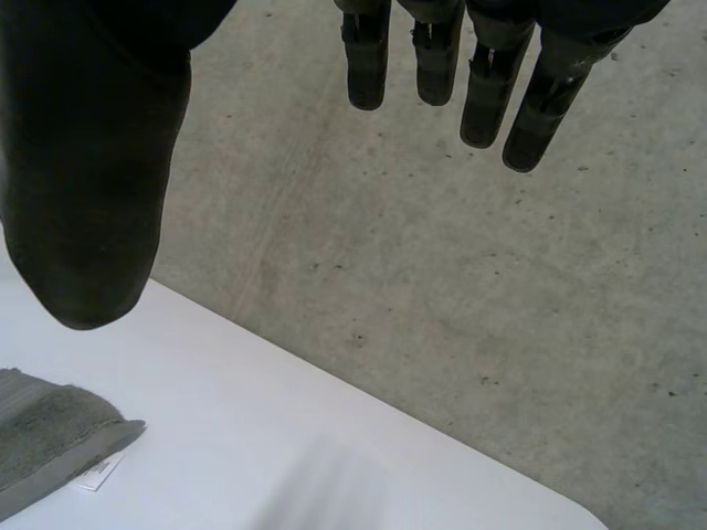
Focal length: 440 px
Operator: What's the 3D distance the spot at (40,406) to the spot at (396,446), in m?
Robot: about 0.413 m
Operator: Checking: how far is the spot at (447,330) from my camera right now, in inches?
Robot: about 26.2 in
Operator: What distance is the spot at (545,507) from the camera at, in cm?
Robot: about 59.8 cm
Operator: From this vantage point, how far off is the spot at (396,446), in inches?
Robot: about 23.0 in
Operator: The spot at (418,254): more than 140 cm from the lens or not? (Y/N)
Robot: N
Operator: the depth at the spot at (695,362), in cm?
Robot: about 59.1 cm
